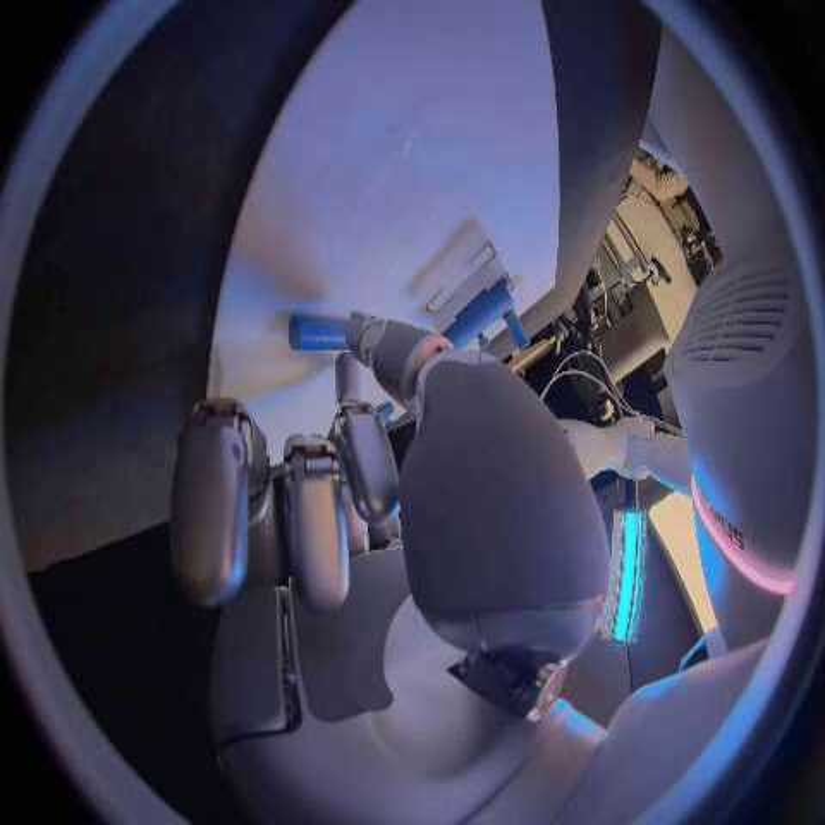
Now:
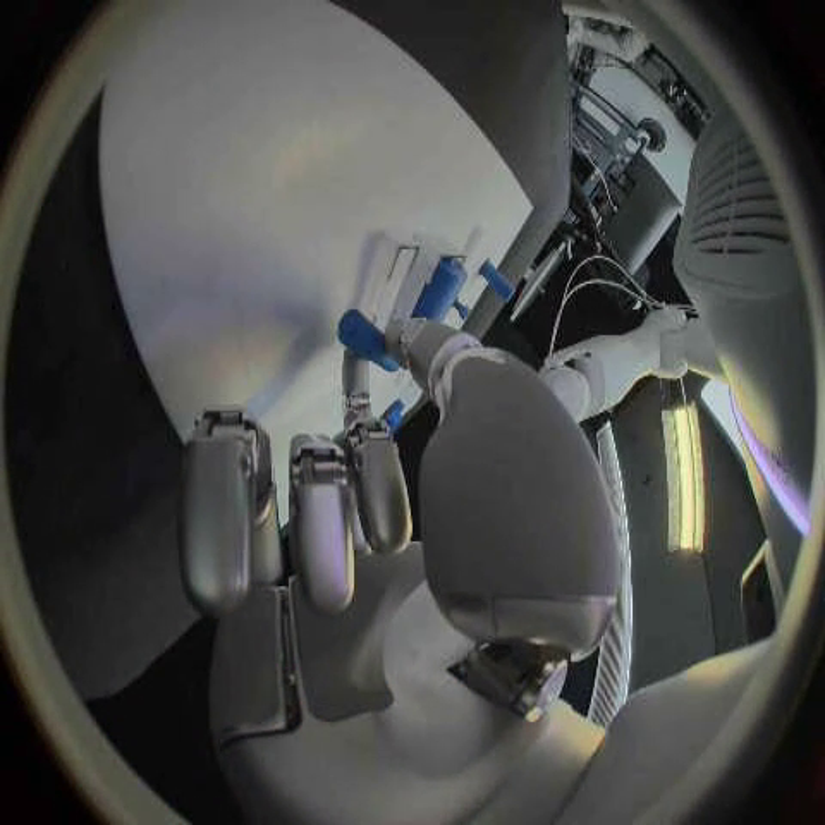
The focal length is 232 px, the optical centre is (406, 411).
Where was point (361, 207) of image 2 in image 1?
[480, 191]
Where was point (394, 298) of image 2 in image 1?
[460, 284]
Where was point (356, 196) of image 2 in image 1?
[482, 180]
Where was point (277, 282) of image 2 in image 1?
[405, 192]
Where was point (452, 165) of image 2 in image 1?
[534, 210]
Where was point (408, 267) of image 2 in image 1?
[482, 264]
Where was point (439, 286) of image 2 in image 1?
[494, 296]
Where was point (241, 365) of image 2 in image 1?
[330, 239]
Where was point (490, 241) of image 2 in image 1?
[520, 293]
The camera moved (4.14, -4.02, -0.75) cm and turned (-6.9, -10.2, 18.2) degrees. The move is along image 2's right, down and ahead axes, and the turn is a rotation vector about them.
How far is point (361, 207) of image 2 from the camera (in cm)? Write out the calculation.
Match in image 1: (480, 191)
Lens distortion: too large to triangulate
Depth by eye ≈ 8.7 cm
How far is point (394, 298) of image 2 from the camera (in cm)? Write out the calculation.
Match in image 1: (460, 284)
Lens distortion: too large to triangulate
Depth by eye ≈ 13.5 cm
